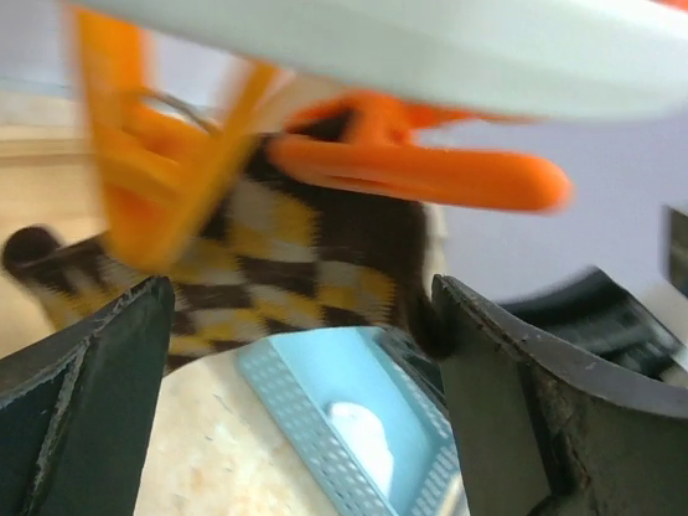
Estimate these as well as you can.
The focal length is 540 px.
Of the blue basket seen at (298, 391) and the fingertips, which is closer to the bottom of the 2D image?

the blue basket seen at (298, 391)

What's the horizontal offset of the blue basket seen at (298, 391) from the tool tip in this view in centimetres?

0.4 centimetres to the left

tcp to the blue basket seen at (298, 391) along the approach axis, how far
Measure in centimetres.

13.0 centimetres

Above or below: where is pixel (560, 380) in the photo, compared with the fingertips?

below

